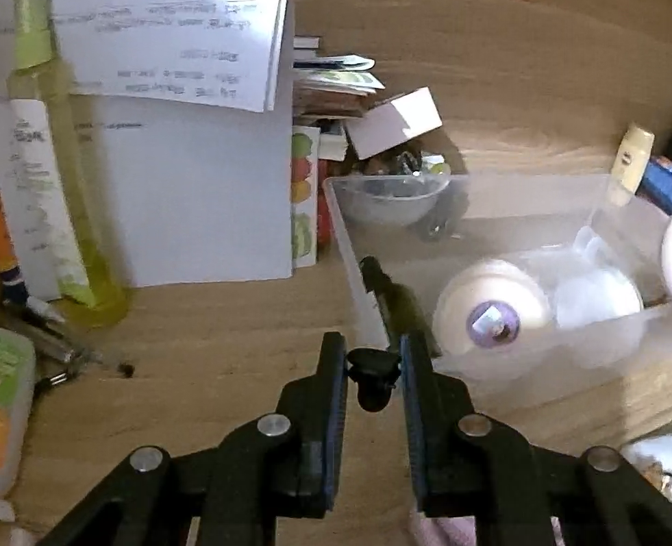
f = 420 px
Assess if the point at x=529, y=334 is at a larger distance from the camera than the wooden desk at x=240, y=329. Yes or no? No.
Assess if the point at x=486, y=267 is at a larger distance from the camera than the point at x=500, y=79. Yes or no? No.
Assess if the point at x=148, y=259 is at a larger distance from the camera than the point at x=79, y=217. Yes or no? Yes.
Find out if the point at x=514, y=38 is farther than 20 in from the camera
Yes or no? No.
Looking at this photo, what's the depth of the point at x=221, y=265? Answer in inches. Approx. 11.7 in.
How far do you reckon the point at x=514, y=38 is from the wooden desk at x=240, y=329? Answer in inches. Approx. 14.1 in.
